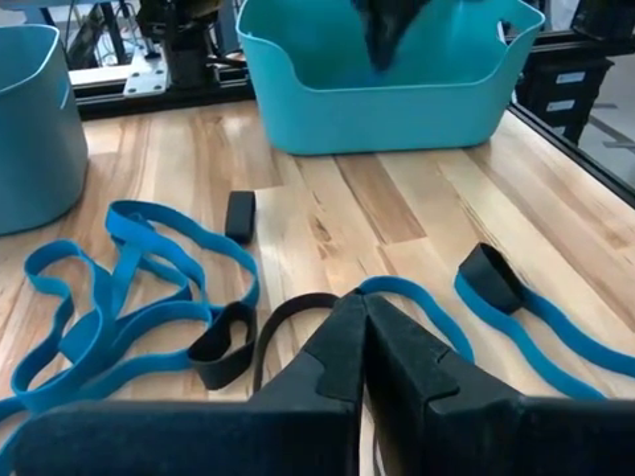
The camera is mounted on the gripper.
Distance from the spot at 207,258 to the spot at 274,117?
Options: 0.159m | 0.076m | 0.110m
0.159m
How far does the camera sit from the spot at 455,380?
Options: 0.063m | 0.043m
0.063m
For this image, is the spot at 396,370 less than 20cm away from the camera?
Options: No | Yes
Yes
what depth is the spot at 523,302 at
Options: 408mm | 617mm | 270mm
270mm
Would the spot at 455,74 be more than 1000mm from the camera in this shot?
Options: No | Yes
No
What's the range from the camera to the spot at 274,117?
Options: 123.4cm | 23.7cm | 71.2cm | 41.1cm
41.1cm
